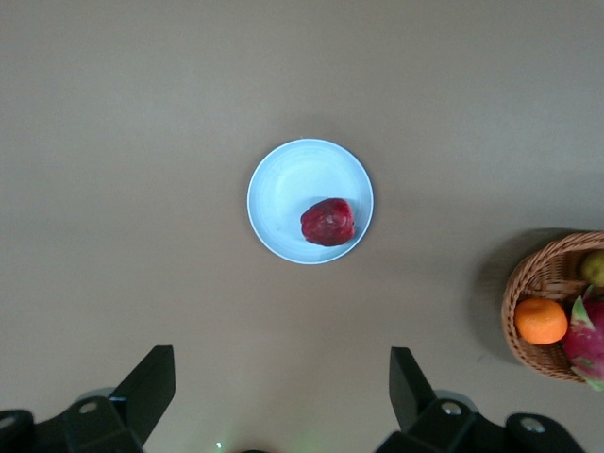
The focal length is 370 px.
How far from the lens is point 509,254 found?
0.606m

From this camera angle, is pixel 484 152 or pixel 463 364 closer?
pixel 484 152

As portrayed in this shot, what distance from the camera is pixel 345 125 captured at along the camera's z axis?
1.886 feet

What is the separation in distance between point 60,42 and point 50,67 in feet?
0.137

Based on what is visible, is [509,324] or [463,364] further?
[463,364]

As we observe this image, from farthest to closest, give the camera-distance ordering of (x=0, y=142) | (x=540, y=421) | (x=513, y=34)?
(x=0, y=142) > (x=513, y=34) > (x=540, y=421)

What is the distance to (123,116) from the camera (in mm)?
585

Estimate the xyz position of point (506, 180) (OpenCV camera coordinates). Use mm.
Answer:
(322, -80, 582)

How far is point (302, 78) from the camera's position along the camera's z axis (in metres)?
0.563

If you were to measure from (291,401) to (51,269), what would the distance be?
495mm

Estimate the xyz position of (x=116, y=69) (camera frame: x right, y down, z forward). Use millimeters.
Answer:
(-297, -254, 571)

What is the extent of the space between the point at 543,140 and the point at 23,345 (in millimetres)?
975

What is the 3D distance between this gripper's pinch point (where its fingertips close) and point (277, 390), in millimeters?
565

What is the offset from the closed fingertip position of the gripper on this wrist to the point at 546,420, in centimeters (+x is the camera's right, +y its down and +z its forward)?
(7.5, -1.2, -6.8)

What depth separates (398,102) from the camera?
1.851 ft

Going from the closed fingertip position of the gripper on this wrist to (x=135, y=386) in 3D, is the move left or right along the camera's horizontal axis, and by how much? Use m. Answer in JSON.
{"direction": "left", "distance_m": 0.044}

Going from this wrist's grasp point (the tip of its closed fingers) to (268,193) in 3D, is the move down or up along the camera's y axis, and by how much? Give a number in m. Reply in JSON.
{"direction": "up", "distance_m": 0.122}

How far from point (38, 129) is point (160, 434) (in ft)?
1.955

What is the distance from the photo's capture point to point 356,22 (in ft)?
1.781

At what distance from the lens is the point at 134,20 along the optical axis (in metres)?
0.555

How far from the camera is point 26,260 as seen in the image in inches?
25.34

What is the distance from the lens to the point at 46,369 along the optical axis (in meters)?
0.688

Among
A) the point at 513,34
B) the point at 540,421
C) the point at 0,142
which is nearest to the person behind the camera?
the point at 540,421

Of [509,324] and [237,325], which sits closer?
[509,324]

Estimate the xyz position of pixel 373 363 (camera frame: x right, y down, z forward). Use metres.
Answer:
(0.123, 0.240, 0.658)

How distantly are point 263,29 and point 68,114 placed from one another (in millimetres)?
344

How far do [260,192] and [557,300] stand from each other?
52.6 centimetres
